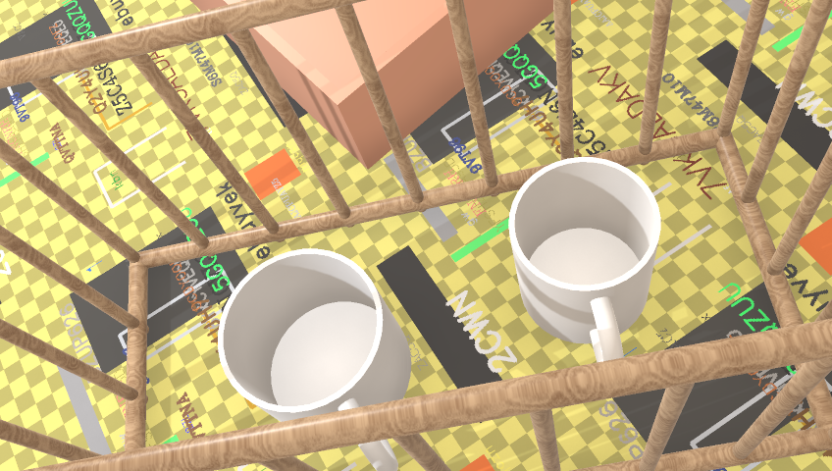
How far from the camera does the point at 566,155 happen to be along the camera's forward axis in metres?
0.476

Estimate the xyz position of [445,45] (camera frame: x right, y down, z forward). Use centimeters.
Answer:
(1.9, -11.8, 50.2)

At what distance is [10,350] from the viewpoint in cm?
52.5

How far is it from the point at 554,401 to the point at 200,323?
31.6 cm

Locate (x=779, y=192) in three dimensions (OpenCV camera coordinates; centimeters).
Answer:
(21.3, -2.5, 47.5)

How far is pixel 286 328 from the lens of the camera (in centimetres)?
48.8

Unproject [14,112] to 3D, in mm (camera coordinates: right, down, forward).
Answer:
(-305, -93, 615)

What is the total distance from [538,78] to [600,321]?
0.694 feet

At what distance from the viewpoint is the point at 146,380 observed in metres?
0.498

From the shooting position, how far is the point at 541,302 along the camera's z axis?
1.392 feet

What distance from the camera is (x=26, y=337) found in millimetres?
385

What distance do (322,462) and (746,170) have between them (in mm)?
302

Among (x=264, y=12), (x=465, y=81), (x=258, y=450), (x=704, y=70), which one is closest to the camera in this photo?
(x=258, y=450)

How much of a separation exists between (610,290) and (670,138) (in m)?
0.145

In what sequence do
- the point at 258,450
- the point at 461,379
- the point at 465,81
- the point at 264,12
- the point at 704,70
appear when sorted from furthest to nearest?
the point at 704,70, the point at 461,379, the point at 465,81, the point at 264,12, the point at 258,450

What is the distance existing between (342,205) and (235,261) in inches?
3.35

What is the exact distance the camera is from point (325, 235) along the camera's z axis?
519 mm

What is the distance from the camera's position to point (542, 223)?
1.517 feet

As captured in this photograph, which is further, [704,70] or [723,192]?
[704,70]

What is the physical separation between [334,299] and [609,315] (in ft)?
0.573

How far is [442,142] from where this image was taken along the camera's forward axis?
0.532 meters

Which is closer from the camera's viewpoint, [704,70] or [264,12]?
[264,12]

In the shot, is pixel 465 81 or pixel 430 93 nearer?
pixel 465 81
